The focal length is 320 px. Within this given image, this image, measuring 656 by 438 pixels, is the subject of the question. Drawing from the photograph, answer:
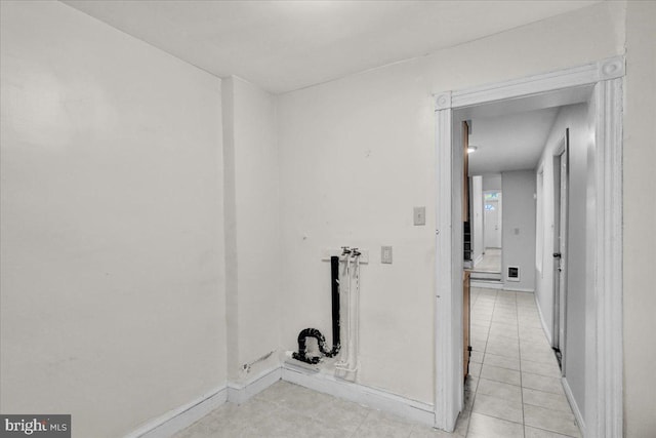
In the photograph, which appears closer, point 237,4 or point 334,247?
point 237,4

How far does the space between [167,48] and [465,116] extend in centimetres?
202

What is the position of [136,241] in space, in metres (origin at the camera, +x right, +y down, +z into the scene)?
(-1.15, 0.14, 1.92)

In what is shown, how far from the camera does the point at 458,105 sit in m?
2.03

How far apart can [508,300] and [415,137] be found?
488cm

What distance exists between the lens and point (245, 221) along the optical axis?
8.29ft

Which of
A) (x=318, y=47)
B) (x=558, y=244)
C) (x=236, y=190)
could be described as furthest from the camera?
(x=558, y=244)

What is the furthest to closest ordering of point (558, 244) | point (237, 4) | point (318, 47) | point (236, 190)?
point (558, 244) → point (236, 190) → point (318, 47) → point (237, 4)

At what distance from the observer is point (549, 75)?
1766 mm

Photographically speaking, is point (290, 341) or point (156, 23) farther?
point (290, 341)

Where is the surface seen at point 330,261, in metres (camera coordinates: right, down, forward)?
(0.02, 0.34, 2.60)

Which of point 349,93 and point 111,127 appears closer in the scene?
point 111,127

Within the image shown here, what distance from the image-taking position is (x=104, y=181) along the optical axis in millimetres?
1775

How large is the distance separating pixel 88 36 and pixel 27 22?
25 cm

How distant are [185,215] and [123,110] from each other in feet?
2.41

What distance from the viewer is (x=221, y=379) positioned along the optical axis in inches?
96.3

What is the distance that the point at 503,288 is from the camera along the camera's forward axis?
6.59 metres

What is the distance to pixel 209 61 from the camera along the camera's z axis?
2.21 metres

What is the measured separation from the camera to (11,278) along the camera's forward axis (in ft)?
4.75

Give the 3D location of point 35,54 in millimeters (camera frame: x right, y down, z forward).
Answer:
(-1393, -781, 1517)

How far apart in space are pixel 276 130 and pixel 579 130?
2.32 meters

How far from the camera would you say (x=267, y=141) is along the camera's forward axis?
2756 millimetres

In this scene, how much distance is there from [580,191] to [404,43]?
5.16 ft
